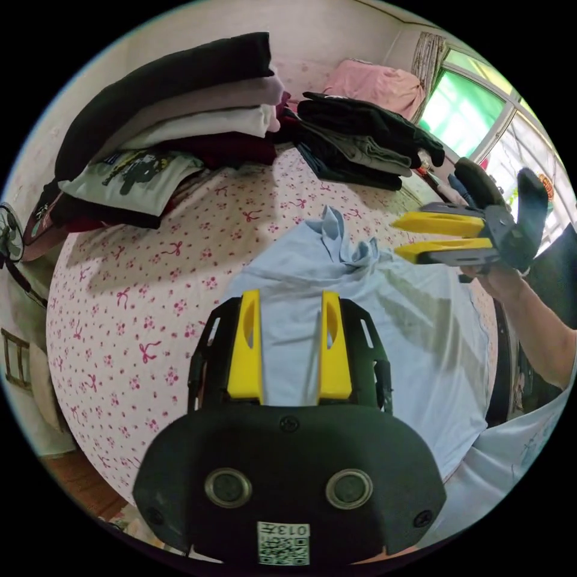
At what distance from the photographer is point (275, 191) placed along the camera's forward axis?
0.939 ft

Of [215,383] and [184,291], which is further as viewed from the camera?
[184,291]

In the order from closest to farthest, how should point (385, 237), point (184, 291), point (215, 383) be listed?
point (215, 383) < point (184, 291) < point (385, 237)

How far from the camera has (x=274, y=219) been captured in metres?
0.26

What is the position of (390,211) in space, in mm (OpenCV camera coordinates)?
(242, -197, 338)

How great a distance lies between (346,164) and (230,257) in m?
0.33

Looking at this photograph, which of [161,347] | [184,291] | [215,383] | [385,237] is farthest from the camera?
[385,237]

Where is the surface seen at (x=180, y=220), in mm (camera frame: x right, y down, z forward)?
(-180, -118, 229)

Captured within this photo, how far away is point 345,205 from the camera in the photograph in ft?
1.00

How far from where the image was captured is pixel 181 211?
23.5 cm

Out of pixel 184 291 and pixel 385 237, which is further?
pixel 385 237

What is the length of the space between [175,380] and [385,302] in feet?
0.99

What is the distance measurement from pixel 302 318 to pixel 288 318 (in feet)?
0.05

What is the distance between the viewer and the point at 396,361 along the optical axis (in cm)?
20.1

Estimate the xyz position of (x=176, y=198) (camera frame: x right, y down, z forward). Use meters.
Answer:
(-0.212, -0.175, 0.243)

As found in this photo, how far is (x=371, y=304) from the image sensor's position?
230mm

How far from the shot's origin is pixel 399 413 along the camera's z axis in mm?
173

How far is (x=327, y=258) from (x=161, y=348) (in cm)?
25.5

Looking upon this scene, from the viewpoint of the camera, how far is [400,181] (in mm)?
362

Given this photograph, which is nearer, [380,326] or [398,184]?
[380,326]

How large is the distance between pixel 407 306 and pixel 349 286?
11.3cm

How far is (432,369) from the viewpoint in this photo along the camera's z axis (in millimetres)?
203

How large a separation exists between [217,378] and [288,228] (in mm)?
238
